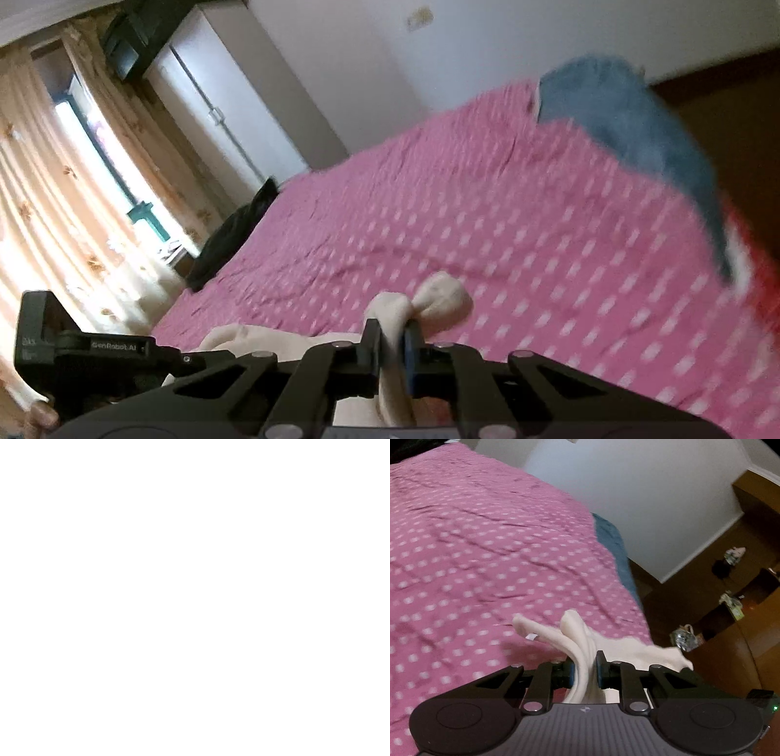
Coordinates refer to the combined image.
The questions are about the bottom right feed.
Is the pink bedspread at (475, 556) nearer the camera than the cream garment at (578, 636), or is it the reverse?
The cream garment
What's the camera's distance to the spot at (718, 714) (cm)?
4.4 cm
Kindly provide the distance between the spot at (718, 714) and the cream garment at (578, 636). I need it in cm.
11.8 cm
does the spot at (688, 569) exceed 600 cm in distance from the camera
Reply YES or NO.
NO
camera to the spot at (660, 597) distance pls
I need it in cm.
275.7 cm
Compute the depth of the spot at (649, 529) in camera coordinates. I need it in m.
2.130 m
